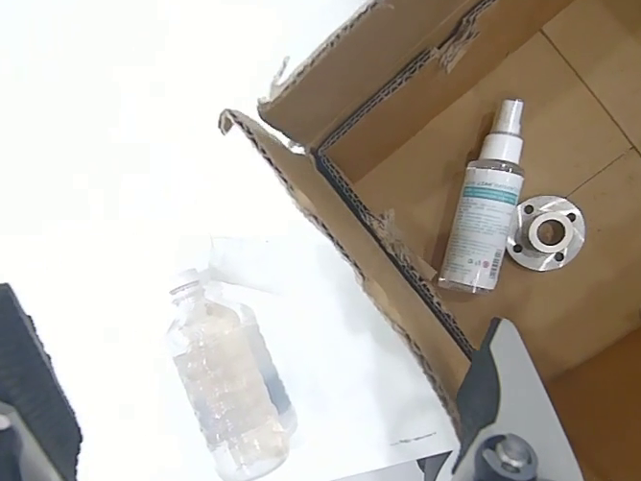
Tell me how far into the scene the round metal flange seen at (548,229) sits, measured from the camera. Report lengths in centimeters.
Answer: Close to 33.6 centimeters.
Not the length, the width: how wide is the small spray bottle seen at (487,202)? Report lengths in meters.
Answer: Approximately 0.039 meters.
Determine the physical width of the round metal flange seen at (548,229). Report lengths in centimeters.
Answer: Probably around 4.8 centimeters.
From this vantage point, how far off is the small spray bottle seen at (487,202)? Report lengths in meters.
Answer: 0.319 meters from the camera.
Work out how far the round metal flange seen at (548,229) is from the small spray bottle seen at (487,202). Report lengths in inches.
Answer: ~2.3 inches
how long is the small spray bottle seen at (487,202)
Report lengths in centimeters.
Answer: 14.1 centimeters or so.
